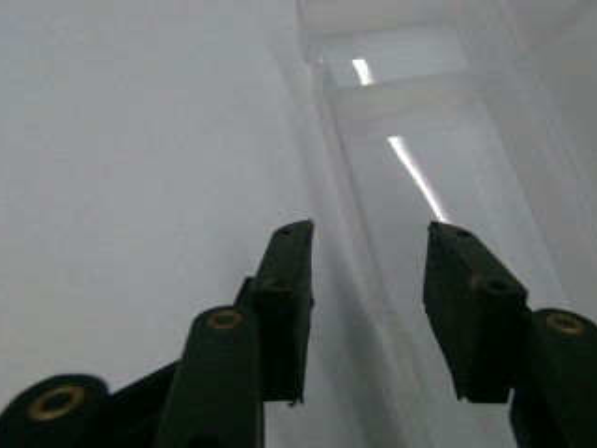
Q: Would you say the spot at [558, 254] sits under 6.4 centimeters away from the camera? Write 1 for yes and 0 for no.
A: 0
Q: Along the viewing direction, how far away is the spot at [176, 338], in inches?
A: 5.1 inches
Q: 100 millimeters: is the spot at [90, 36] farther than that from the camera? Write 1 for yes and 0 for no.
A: 1
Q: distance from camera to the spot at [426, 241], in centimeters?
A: 14.0 centimeters
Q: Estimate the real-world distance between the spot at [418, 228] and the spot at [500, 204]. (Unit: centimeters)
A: 3.3 centimeters
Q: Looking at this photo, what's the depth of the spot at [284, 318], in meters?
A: 0.074 meters
